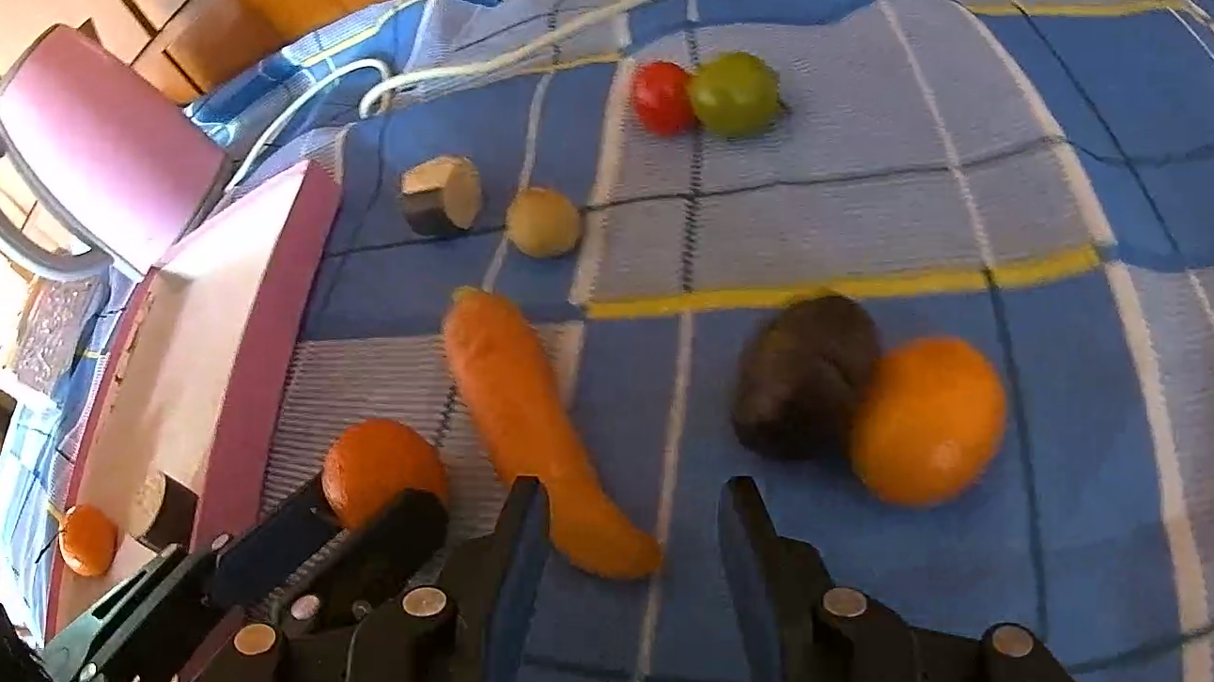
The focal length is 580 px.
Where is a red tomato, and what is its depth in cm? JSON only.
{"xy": [657, 90], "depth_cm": 20.8}
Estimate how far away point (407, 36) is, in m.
0.378
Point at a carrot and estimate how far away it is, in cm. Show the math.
Pixel: (501, 370)
Opposite edges: (494, 466), (570, 422)
Span in pixels = √((570 - 494)² + (466 - 422)²) = 88 px
True span ≈ 2.3 cm
Depth = focal length × true span / span in pixels = 580 × 2.3 / 88 = 15.2 cm
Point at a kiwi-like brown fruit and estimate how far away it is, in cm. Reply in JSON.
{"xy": [803, 370], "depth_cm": 11.9}
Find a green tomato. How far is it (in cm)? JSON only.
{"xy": [736, 90], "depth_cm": 19.1}
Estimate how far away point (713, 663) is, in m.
0.116
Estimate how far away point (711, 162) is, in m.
0.207
